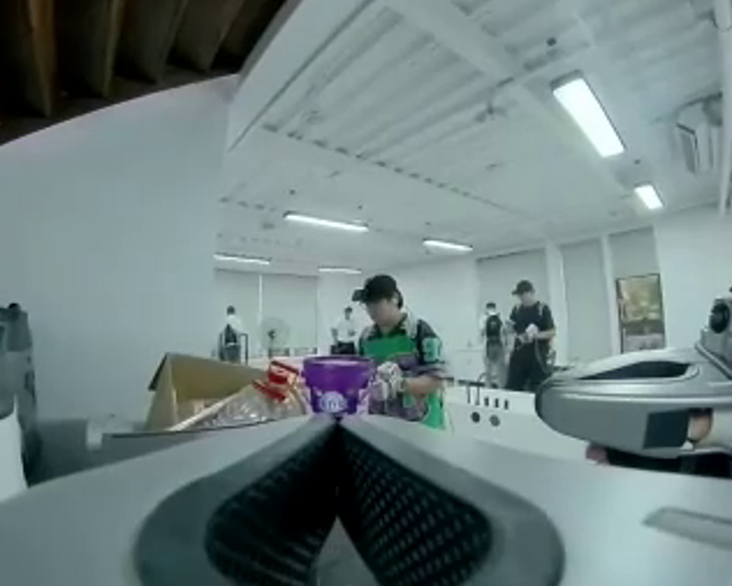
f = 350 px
**Question:** What's the distance to the spot at pixel (209, 299) from the camera position, in feet?
**Answer:** approximately 5.4 ft

**Question:** Distance from the spot at pixel (262, 151) to the spot at pixel (12, 147), in feet?
**Answer:** approximately 6.2 ft

**Question:** So how far away from us is the spot at pixel (107, 230) in this picture, in feet?
**Answer:** approximately 4.3 ft

**Question:** How much farther from the viewer is the spot at pixel (262, 151) than the spot at pixel (121, 244), in feet?
**Answer:** approximately 4.3 ft

